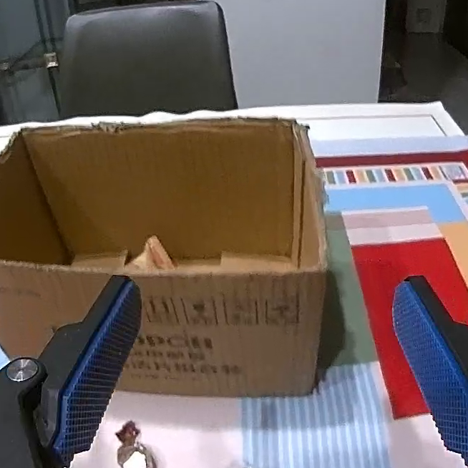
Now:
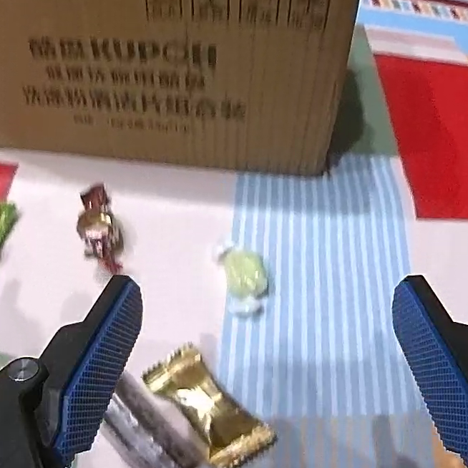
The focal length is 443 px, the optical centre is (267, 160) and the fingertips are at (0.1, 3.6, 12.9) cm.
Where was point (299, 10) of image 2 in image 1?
[274, 314]
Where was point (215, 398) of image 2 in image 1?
out of view
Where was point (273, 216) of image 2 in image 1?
[274, 436]
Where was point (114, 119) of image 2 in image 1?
[133, 373]
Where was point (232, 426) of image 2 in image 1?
out of view
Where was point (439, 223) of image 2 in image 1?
[414, 419]
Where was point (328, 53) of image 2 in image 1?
[302, 332]
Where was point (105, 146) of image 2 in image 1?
[126, 386]
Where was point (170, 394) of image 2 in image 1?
out of view
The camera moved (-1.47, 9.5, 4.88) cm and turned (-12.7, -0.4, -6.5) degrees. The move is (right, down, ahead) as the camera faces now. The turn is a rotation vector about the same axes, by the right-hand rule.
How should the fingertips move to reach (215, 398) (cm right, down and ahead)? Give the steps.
Same point in image 1: out of view, so can't triangulate
Depth ≈ 16.9 cm
Right of the camera ≈ -2.2 cm
Down from the camera ≈ 10.2 cm
From the fingertips = (right, down, depth) − fingertips = (-2.2, 10.2, 16.9) − (0.1, 3.6, 12.9) = (-2.3, 6.6, 4.0) cm
If I closed now, would that point be between the fingertips? no
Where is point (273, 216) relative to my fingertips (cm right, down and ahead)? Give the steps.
Same point in image 1: (274, 436)
Lens distortion: too large to triangulate
Depth ≈ 24.9 cm
Right of the camera = (x − centre x) × depth ÷ focal length = (273 − 267) × 24.9 ÷ 443 = 0.3 cm
Down from the camera = (y − centre y) × depth ÷ focal length = (216 − 160) × 24.9 ÷ 443 = 3.1 cm
From the fingertips = (right, down, depth) − fingertips = (0.3, 3.1, 24.9) − (0.1, 3.6, 12.9) = (0.2, -0.5, 12.0) cm
If I closed now, would that point be between the fingertips? no
